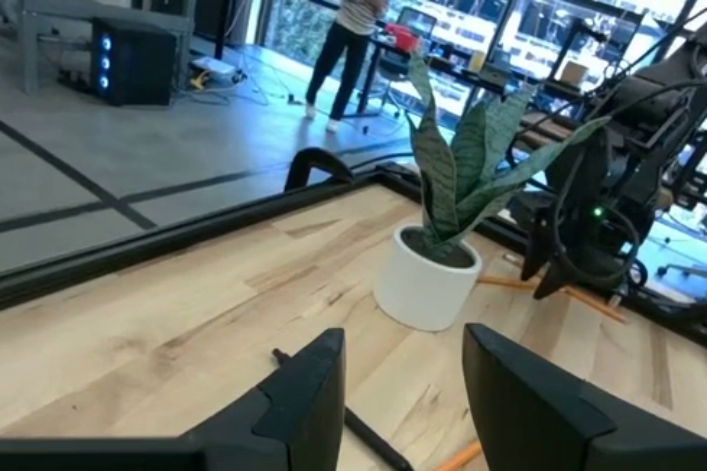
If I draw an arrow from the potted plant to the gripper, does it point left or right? Left.
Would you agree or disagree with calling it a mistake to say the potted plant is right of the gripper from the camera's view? Disagree.
